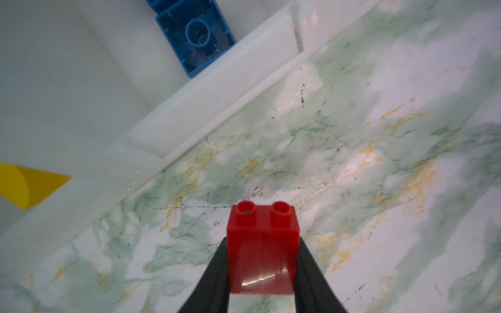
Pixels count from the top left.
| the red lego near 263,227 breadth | 3.1 centimeters. |
